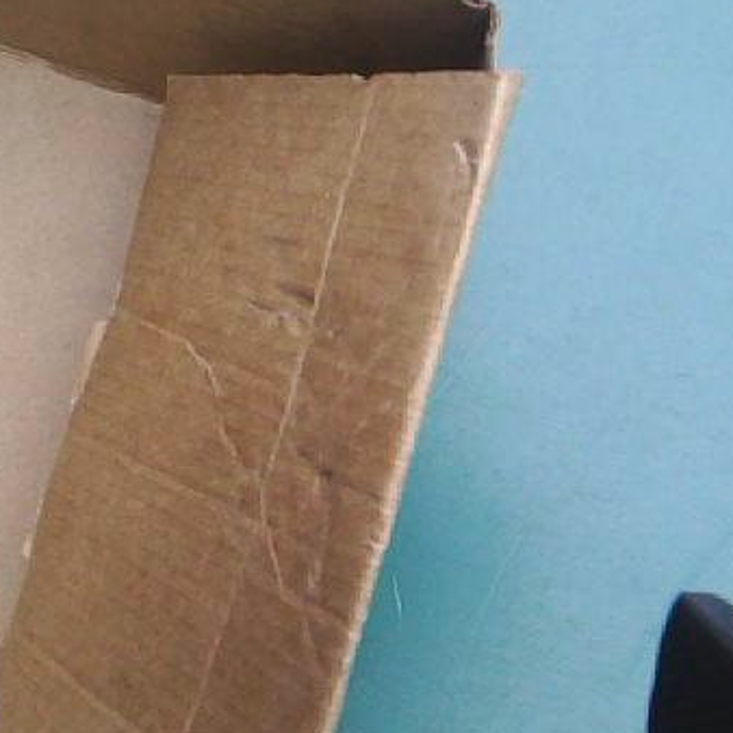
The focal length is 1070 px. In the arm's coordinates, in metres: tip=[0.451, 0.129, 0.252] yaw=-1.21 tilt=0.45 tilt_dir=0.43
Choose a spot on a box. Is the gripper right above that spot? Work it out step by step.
Box: pixel (46, 230)
Spot straight below the gripper: (328, 607)
Gap right in the image ≈ -0.078 m
Gap up in the image ≈ 0.085 m
Image right, in the arm's axes = (cos(yaw), sin(yaw)) = (cos(-1.21), sin(-1.21)) = (0.353, -0.936)
Image up, in the arm's axes = (-sin(yaw), cos(yaw)) = (0.936, 0.353)
Move = gap right × image right + gap up × image up = -0.078 × (0.353, -0.936) + 0.085 × (0.936, 0.353) = (0.052, 0.103) m
New position = tip + move = (0.451, 0.129) + (0.052, 0.103) = (0.503, 0.232) m
Distance to move = √(0.052² + 0.103²) = 0.115 m
Lined up (within 0.02 m)? 0.115 ≥ 0.02, so no
